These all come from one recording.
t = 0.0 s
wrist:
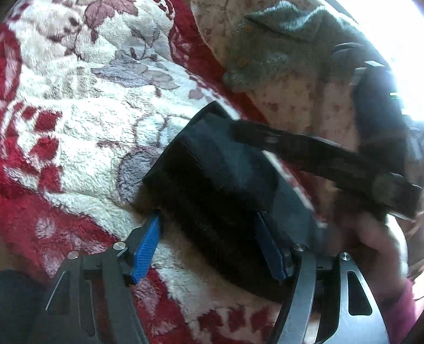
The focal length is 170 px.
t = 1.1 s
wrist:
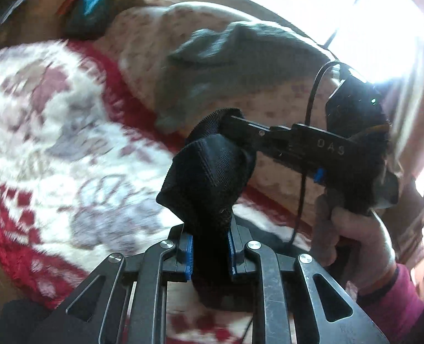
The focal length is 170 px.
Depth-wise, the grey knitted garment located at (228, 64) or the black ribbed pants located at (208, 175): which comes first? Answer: the black ribbed pants
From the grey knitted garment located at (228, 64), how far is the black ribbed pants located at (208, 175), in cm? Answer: 47.3 cm
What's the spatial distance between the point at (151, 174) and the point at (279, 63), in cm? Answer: 51.8 cm
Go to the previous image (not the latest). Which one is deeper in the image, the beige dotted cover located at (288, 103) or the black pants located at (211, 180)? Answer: the beige dotted cover
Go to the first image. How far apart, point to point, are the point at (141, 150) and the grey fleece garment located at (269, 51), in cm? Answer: 40.3 cm
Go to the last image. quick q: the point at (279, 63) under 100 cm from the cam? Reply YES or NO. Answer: YES
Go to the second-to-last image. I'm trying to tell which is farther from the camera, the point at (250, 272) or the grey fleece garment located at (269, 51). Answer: the grey fleece garment located at (269, 51)
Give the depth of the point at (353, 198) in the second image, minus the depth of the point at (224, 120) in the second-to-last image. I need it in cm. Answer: -5.9 cm
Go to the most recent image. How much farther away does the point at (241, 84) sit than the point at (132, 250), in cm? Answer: 29.3 cm
